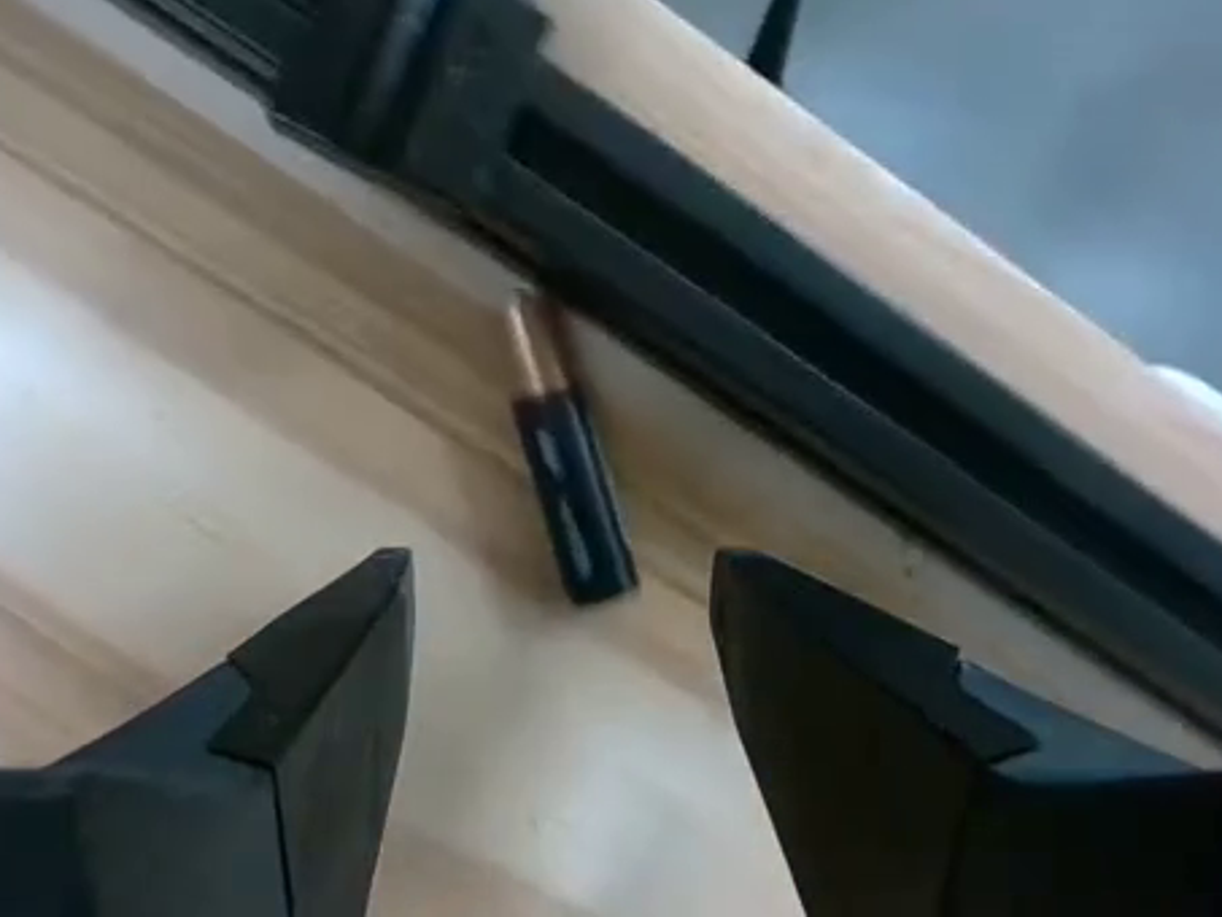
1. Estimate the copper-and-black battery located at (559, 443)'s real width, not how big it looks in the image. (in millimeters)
11 mm
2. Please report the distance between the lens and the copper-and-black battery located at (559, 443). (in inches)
4.9 in
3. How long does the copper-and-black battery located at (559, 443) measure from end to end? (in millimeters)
44 mm
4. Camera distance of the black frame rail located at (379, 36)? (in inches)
4.0 in
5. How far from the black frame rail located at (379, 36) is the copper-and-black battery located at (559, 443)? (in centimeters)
5.7 cm
